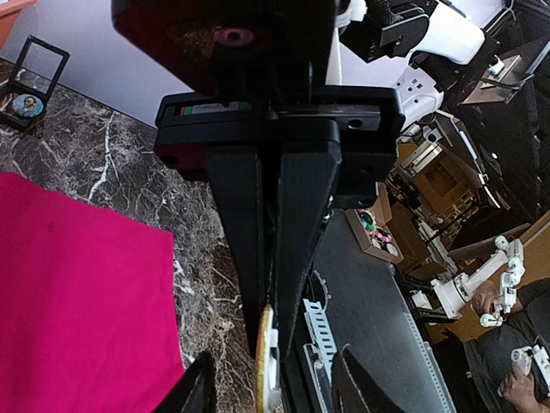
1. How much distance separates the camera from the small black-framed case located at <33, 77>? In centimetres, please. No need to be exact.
29cm or so.
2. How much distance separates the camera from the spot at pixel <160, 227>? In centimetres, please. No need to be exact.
33cm or so.
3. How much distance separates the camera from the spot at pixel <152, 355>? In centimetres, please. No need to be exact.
22cm or so.
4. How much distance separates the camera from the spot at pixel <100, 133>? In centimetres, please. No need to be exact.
36cm or so.
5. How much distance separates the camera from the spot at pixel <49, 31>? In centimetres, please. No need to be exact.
34cm or so.
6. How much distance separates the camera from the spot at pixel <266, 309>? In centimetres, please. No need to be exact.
9cm or so.
